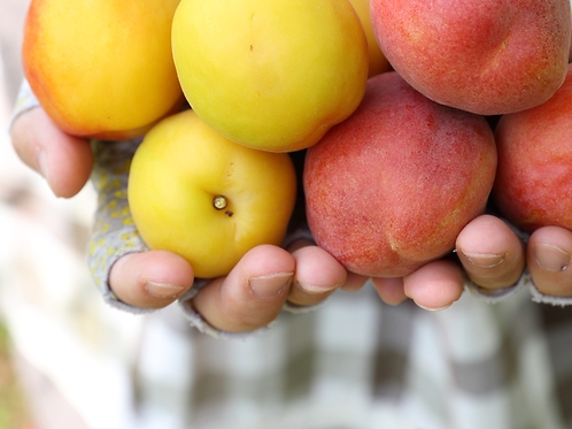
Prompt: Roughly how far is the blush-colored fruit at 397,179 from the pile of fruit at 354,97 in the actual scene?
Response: About 30 millimeters.

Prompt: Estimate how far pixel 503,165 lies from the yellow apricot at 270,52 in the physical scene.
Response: About 88 millimeters.

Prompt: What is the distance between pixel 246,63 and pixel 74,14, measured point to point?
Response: About 68 millimeters.

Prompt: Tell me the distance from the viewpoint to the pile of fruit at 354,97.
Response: About 437 millimeters.

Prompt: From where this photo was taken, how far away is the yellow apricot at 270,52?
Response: About 422 millimeters.

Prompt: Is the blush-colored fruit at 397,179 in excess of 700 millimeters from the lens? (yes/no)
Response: No.

